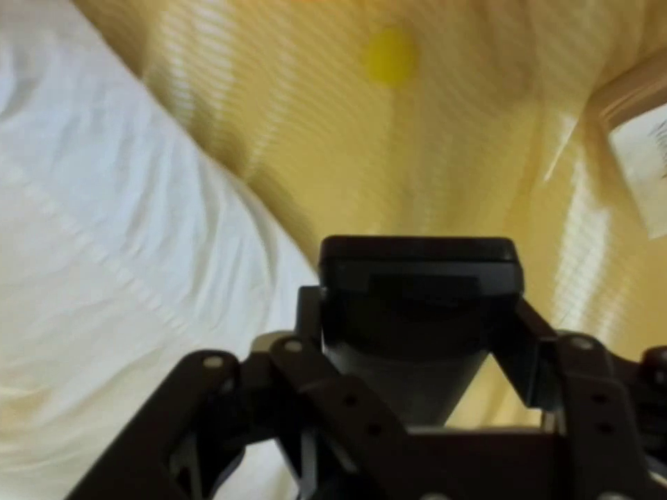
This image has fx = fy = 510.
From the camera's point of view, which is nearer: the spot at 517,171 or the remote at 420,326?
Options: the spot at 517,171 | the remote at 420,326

the remote at 420,326

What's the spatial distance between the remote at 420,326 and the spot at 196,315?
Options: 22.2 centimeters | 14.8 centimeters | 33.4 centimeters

22.2 centimeters

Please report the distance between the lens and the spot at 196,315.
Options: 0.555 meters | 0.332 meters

0.332 meters

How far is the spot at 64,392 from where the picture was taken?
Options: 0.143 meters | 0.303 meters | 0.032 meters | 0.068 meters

0.303 meters

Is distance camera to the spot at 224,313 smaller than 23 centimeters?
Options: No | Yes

No

